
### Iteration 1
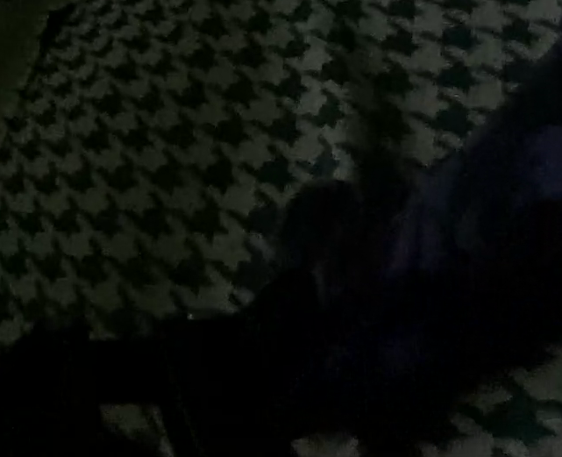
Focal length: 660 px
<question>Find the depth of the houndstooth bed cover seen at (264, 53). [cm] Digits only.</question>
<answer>29.0</answer>
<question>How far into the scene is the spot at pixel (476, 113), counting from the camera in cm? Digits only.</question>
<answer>22.5</answer>
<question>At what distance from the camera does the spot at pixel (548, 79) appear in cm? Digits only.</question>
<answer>19.1</answer>
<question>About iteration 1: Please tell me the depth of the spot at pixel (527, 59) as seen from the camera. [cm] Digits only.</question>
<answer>22.7</answer>

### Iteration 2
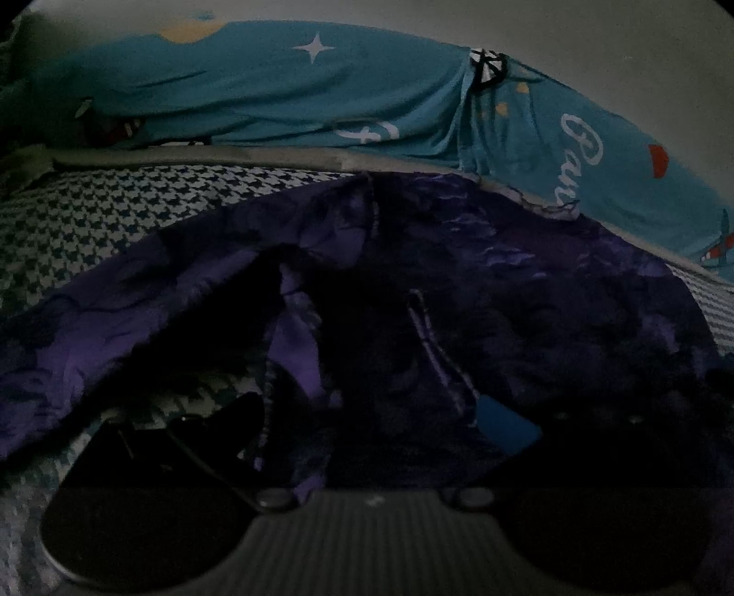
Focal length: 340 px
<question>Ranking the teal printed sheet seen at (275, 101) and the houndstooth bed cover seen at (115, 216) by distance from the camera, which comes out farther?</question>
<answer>teal printed sheet</answer>
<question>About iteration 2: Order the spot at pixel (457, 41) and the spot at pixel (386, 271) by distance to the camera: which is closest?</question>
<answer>spot at pixel (386, 271)</answer>
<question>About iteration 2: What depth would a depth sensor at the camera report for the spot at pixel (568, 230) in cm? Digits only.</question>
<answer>32.0</answer>
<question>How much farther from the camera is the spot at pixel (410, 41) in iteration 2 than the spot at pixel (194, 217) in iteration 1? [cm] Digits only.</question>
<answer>4.7</answer>
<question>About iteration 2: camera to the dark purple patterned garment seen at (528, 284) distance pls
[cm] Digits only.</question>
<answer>25.2</answer>
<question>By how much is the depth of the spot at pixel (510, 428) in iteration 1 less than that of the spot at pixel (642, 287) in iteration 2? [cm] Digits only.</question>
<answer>11.9</answer>
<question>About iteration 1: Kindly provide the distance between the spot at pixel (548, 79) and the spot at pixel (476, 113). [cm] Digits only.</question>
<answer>3.7</answer>
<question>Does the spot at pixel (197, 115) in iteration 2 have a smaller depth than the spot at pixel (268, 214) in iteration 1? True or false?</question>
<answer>false</answer>
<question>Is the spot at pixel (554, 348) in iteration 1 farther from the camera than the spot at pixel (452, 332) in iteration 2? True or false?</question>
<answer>false</answer>
